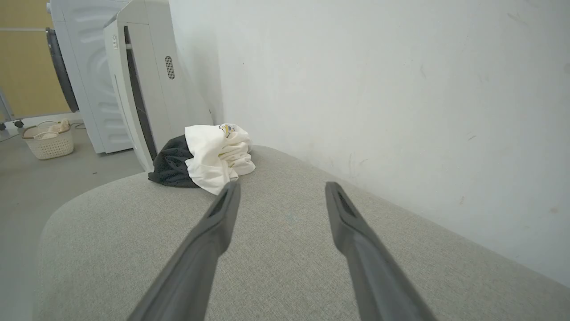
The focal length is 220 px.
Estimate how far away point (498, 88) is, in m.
0.351
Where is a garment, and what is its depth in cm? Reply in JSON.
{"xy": [205, 160], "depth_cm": 36.3}
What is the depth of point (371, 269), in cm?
6.7
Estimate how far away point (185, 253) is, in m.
0.071
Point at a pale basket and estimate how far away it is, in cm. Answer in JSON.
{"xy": [48, 141], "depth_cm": 139.1}
